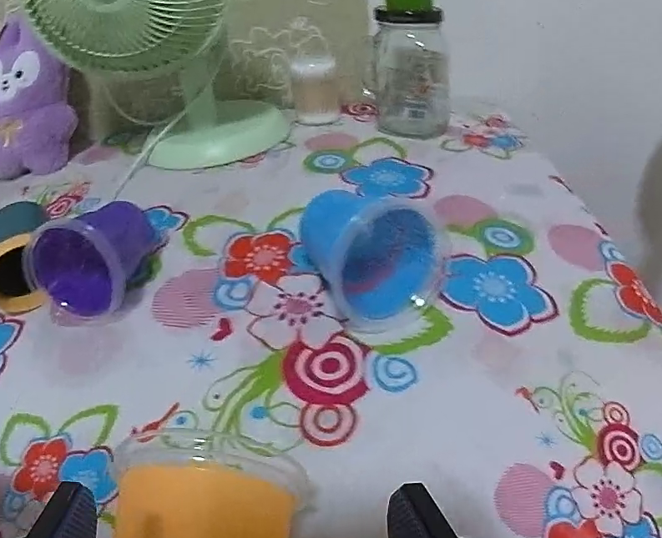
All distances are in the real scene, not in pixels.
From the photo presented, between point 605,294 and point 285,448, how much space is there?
0.804 feet

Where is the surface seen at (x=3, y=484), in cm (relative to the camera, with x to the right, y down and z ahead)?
(-17.5, 11.2, 21.8)

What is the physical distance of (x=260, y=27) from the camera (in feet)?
1.979

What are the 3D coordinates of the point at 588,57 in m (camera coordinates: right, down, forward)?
(0.371, -0.310, 0.622)

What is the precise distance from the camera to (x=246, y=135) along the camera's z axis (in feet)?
1.764

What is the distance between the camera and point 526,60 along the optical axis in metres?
0.630

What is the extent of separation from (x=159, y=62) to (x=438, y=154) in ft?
0.938

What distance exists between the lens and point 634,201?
745 mm

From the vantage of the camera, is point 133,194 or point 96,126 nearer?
point 133,194

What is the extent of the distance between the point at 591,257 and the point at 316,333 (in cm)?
22.3

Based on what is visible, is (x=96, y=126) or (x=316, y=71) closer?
(x=316, y=71)

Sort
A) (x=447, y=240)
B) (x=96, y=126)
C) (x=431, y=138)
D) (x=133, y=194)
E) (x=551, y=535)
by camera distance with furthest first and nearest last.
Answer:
(x=96, y=126) → (x=431, y=138) → (x=133, y=194) → (x=447, y=240) → (x=551, y=535)

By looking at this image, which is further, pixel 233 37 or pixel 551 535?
pixel 233 37

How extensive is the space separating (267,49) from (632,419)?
574 mm

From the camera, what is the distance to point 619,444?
0.228 metres

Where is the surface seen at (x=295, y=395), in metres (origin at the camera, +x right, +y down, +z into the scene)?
(-0.018, 0.067, 0.266)

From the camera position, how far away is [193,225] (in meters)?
0.420

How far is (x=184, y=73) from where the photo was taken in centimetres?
52.6

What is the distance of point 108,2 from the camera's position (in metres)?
0.378

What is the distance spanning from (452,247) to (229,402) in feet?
0.659

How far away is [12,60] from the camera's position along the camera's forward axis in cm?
52.4

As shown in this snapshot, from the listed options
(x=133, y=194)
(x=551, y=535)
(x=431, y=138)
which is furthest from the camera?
(x=431, y=138)

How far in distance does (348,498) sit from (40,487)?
0.524 feet
